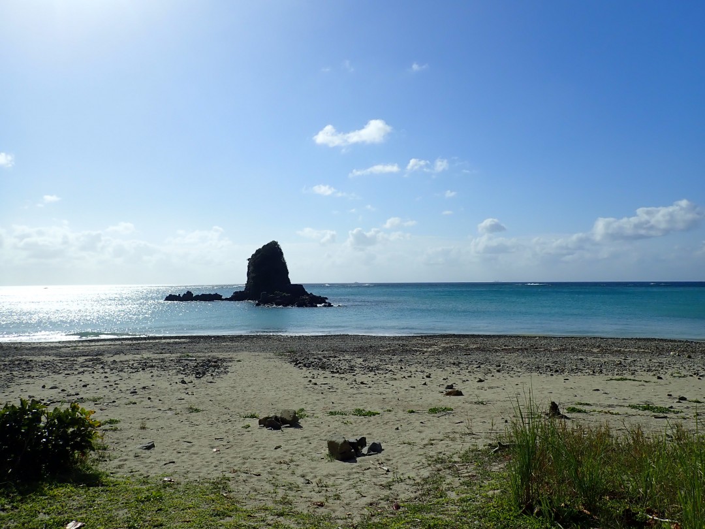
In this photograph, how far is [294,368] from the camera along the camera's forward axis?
63.9 ft

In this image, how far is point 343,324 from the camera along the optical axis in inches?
1880

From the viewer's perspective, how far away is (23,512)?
510cm

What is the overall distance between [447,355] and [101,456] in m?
18.7

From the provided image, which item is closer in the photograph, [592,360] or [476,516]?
[476,516]

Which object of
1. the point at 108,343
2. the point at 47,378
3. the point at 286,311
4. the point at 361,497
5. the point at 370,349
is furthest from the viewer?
the point at 286,311

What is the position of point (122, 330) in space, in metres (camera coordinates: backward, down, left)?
(-45.78, 6.82, 23.67)

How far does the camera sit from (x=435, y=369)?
734 inches

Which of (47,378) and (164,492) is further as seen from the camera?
(47,378)

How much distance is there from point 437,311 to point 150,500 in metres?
60.0

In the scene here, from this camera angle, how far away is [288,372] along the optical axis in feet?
60.1

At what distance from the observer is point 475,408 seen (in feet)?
38.1

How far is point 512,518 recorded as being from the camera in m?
5.05

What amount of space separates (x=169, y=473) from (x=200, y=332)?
37.3 metres

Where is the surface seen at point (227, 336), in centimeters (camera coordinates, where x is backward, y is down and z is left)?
(-3644, 591, 1023)

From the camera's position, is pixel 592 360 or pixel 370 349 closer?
pixel 592 360

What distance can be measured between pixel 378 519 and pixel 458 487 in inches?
57.1

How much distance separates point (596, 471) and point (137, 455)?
23.8ft

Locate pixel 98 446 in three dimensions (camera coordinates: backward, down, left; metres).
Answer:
(-7.91, 3.23, 4.51)

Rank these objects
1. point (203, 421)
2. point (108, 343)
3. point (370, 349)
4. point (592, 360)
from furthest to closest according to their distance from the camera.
1. point (108, 343)
2. point (370, 349)
3. point (592, 360)
4. point (203, 421)

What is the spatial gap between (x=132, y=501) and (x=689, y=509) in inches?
236

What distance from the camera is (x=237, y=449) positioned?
27.4 feet

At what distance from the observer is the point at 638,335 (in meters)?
34.7
